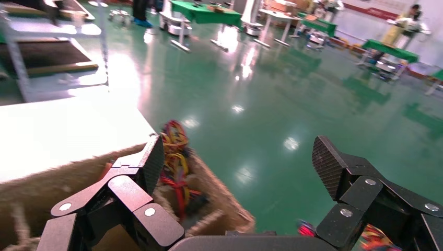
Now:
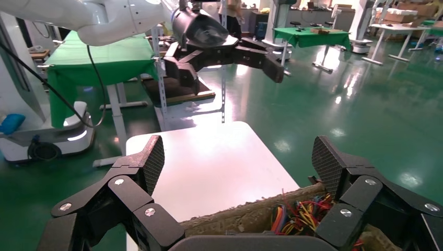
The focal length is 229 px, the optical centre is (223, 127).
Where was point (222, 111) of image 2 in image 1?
[107, 85]
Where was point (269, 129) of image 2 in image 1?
[164, 105]
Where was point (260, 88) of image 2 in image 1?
[158, 63]
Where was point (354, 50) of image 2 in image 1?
[248, 32]
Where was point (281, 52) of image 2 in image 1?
[180, 27]
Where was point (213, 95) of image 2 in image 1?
[95, 67]
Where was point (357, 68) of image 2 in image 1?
[250, 49]
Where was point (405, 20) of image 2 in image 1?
[287, 10]
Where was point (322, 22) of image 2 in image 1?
[222, 2]
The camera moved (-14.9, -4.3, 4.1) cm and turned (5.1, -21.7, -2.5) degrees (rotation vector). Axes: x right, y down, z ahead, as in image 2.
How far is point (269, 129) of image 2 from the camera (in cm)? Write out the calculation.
In image 1: (164, 105)
Lens distortion: small
Without the rotation = (164, 105) rotated by (-5.1, 21.7, 2.5) degrees = (253, 125)
Shift in x = 253 − 269 = -16 px
Pixels from centre = 253 − 223 = 30 px
Depth = (focal length × move right − pixels from centre × move ahead) / shift = (229 × (-14.9) − 30 × 4.1) / (-16) = (-3412.1 − 123) / (-16) = -3535.1 / (-16) = 220.9 cm
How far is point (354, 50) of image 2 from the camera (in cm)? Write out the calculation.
In image 1: (248, 32)
Lens distortion: small
Without the rotation = (248, 32) rotated by (-5.1, 21.7, 2.5) degrees = (346, 48)
Shift in x = 346 − 354 = -8 px, too small to triangulate
Estimated depth ≈ 446.8 cm
